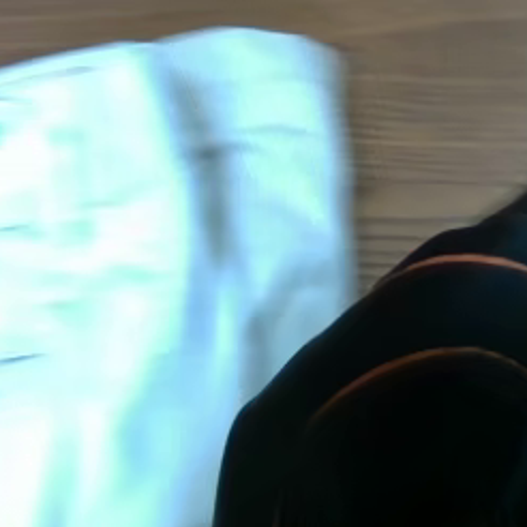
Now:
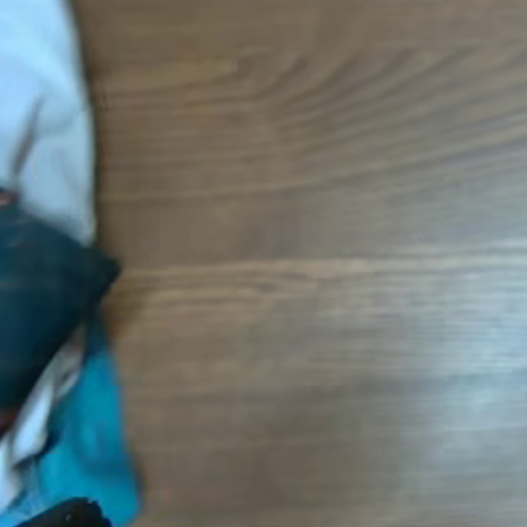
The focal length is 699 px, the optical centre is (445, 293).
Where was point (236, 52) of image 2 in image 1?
[523, 179]
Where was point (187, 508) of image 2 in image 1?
out of view
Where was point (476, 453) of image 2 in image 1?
out of view
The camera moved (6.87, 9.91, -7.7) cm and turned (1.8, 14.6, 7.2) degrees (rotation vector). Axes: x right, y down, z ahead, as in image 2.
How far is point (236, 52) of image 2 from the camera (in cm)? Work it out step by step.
In image 1: (523, 179)
Lens distortion: small
Corrected for the turn = (523, 179) rotated by (-1.8, -14.6, -7.2) degrees = (331, 203)
Shift in y = 203 - 52 = 151 px
Pixels from centre = 203 - 293 = -90 px
Depth = (focal length · move down - pixels from centre · move ahead) / shift = (699 · 9.91 - (-90) · (-7.7)) / 151 = (6927.09 - 693) / 151 = 6234.09 / 151 = 41.3 cm
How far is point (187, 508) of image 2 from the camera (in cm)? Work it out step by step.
In image 1: out of view, so can't triangulate
Depth ≈ 36.1 cm
